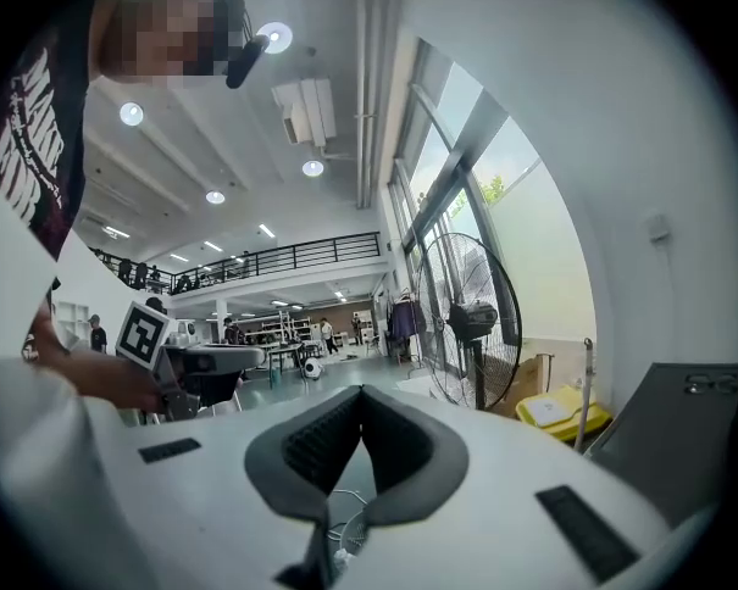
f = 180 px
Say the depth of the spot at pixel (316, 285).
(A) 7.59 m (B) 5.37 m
(B) 5.37 m
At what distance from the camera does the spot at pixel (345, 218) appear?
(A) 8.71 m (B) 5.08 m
(B) 5.08 m
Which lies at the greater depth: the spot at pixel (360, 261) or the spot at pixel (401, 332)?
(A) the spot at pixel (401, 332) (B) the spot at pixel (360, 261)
(B) the spot at pixel (360, 261)
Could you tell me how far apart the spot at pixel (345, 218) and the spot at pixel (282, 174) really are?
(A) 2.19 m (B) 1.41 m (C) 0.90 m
(A) 2.19 m
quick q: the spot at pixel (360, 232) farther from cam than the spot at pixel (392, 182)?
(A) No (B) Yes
(B) Yes
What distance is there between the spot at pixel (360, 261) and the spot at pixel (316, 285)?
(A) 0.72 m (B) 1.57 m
(B) 1.57 m
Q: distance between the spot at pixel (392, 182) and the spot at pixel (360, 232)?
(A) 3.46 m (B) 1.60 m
(B) 1.60 m
